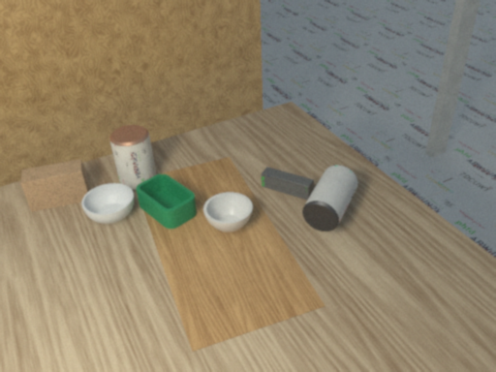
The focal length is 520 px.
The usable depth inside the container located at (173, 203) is 3.4cm.
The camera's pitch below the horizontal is 37 deg.
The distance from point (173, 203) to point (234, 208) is 11.8cm.
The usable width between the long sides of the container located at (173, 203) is 5.5cm.
